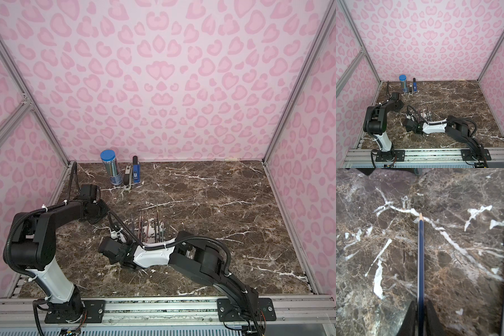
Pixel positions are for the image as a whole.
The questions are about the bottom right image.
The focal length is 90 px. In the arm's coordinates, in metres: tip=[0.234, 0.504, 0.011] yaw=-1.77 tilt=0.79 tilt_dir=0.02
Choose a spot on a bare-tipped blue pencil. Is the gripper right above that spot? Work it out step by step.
Bare-tipped blue pencil: at (421, 255)
Where the gripper would land: (421, 305)
Gap right in the picture ≈ 0.000 m
Gap up in the picture ≈ 0.050 m
Picture right, in the arm's axes = (cos(yaw), sin(yaw)) = (cos(-1.77), sin(-1.77)) = (-0.198, -0.980)
Picture up, in the arm's axes = (-sin(yaw), cos(yaw)) = (0.980, -0.198)
Move = gap right × picture right + gap up × picture up = 0.000 × (-0.198, -0.980) + 0.050 × (0.980, -0.198) = (0.049, -0.010) m
Goal = tip + move = (0.234, 0.504) + (0.049, -0.010) = (0.283, 0.494) m
Length of the move = √(0.049² + (-0.010)²) = 0.050 m
Lined up (within 0.02 m)? 0.050 ≥ 0.02, so no
